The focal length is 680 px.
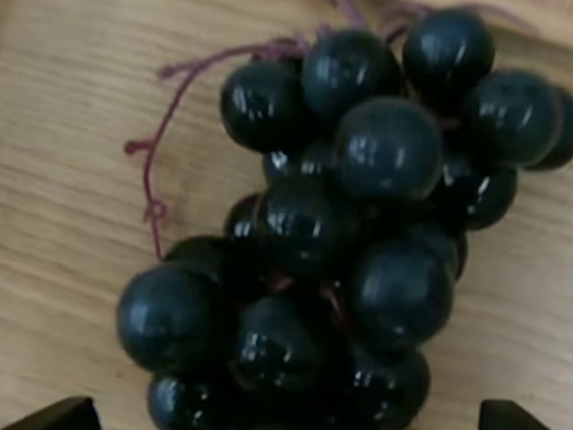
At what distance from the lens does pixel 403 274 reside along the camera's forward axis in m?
0.123

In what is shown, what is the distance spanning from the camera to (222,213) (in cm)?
18.5

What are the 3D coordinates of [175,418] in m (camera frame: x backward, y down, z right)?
(-0.142, 0.042, -0.023)

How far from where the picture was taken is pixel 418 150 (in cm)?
12.1

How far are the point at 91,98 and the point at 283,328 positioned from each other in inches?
3.90

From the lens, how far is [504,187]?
0.145 m

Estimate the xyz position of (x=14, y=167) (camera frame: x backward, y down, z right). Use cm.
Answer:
(-19.4, -1.3, -7.3)

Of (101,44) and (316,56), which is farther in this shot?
(101,44)

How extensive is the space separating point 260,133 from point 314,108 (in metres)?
0.014

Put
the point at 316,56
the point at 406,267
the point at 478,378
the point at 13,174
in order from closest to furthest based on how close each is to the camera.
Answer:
the point at 406,267
the point at 316,56
the point at 478,378
the point at 13,174

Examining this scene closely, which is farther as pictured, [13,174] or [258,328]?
[13,174]

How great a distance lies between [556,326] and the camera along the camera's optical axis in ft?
0.561

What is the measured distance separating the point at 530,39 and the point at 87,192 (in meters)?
0.124

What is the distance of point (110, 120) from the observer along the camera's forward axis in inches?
7.55

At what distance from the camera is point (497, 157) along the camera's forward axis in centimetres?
13.7

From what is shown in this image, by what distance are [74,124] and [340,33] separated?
86mm

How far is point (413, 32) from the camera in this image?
0.149 metres

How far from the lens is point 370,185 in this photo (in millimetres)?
123

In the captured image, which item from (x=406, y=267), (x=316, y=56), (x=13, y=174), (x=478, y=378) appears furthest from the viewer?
(x=13, y=174)

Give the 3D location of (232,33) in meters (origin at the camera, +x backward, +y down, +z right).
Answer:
(-0.190, -0.049, -0.014)

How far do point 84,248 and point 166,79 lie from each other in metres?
0.051
